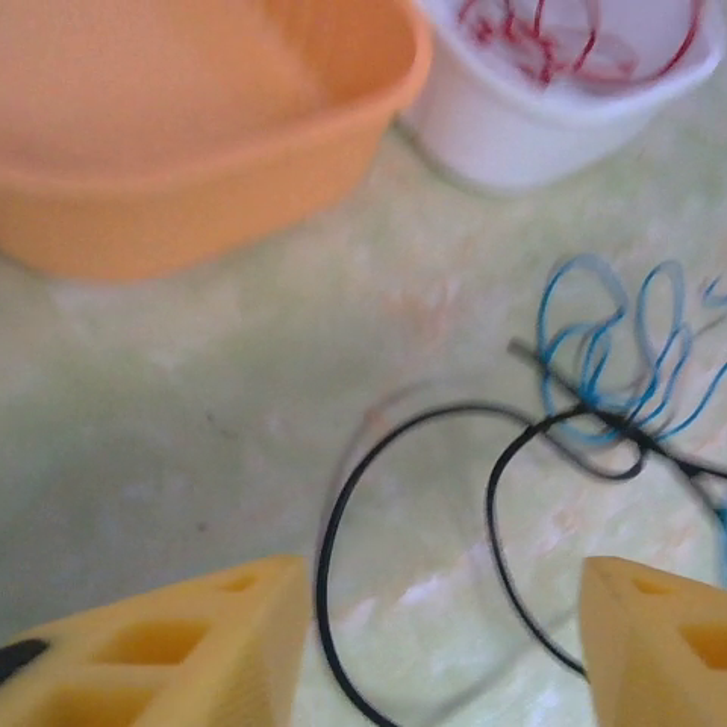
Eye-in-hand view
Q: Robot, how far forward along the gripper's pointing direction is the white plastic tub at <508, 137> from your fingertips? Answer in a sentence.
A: The white plastic tub at <508, 137> lies ahead of the gripper tips, along the gripper axis, by 18.2 centimetres.
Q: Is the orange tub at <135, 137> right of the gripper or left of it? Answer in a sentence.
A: To center on the orange tub at <135, 137>, the arm must translate left.
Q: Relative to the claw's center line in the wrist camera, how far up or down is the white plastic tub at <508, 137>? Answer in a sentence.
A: In the gripper's frame, the white plastic tub at <508, 137> sits relative to its pointing line, up or down, at 3.6 centimetres up.
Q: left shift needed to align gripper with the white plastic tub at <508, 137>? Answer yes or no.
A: No.
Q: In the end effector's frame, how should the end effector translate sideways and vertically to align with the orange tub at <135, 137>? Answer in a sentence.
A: Aligning the claw with the orange tub at <135, 137> in gripper coordinates takes 11.7 centimetres left and 3.8 centimetres up.
